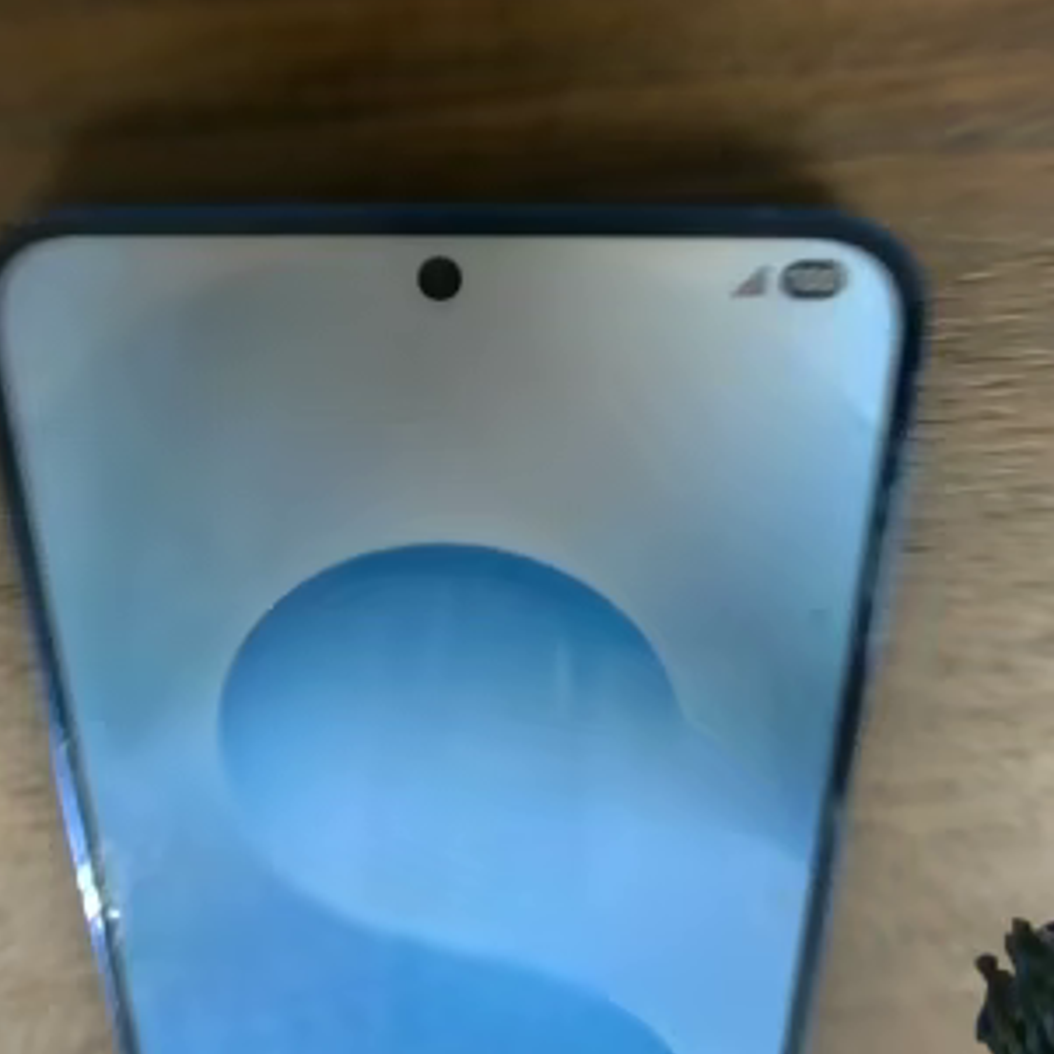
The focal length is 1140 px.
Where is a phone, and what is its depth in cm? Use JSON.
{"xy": [453, 460], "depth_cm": 9.3}
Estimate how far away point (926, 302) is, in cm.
9.8
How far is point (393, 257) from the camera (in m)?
0.086
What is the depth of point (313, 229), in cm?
8.8
